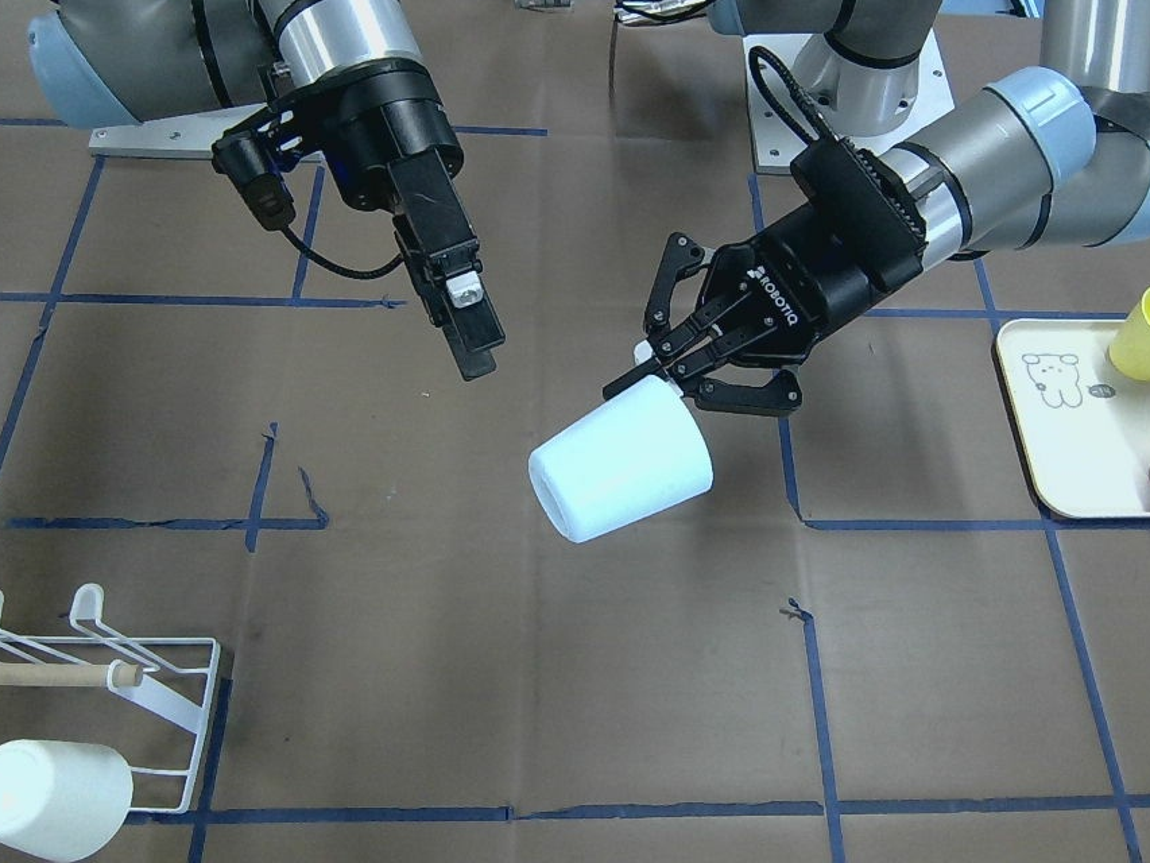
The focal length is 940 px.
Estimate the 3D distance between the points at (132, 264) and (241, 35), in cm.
45.9
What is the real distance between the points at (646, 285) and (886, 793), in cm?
52.9
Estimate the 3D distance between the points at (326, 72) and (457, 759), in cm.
52.5
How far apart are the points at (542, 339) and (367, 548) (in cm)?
26.9
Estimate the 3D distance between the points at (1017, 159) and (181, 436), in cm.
74.1
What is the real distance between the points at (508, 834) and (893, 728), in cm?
32.4
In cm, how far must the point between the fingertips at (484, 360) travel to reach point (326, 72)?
18.1
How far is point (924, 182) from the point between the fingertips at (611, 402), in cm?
21.5
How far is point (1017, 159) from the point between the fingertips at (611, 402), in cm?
27.5
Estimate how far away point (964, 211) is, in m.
0.545
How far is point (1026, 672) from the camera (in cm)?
80.5
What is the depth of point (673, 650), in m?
0.801
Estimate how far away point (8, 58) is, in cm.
110.8
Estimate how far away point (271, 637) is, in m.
0.794
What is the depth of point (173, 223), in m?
0.998
